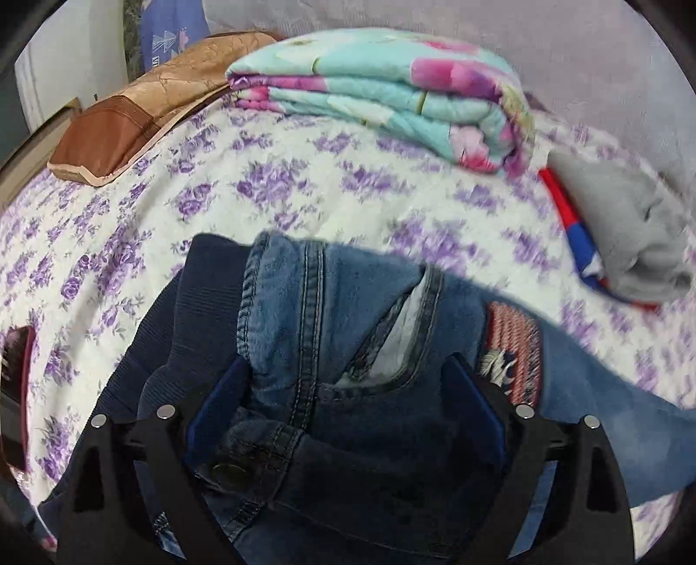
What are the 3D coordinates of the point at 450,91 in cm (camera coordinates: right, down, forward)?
(11.4, -21.2, 21.7)

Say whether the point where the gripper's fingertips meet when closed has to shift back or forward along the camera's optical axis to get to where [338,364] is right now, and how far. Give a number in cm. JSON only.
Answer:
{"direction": "back", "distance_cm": 2.2}

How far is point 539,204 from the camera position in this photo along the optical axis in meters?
0.233

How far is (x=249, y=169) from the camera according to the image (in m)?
0.223

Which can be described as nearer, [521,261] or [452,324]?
[452,324]

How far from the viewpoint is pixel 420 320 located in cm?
11.6

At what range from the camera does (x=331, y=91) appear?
0.892 feet

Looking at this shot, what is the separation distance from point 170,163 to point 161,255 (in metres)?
0.138

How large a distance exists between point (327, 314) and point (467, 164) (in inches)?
9.45

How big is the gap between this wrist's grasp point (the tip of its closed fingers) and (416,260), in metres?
0.085

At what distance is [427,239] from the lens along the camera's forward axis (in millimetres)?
188

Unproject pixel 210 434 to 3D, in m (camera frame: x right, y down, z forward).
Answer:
(-0.045, 0.049, 0.070)

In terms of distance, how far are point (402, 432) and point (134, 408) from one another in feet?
0.442

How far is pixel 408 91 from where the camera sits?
238 millimetres

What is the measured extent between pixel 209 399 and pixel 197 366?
1.54 inches

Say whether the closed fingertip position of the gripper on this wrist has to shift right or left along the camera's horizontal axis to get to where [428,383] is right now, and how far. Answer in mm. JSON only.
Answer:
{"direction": "right", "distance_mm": 37}

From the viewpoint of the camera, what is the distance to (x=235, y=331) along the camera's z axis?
11.3 centimetres

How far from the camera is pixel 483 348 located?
0.110 m

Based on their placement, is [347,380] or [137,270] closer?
[347,380]

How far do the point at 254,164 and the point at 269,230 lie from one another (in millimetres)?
93

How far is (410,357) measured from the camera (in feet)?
0.368

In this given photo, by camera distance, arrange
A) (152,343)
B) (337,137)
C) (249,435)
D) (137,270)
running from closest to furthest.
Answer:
(249,435) → (152,343) → (137,270) → (337,137)

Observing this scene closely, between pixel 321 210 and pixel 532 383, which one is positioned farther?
pixel 321 210

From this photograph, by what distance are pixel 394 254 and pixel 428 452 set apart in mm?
125

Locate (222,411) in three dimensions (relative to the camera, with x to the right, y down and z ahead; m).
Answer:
(-0.044, 0.045, 0.080)

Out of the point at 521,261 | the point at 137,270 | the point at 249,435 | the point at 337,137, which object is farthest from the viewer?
the point at 337,137

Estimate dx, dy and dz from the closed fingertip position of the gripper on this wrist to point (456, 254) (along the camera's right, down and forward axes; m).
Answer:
(0.080, -0.057, 0.051)
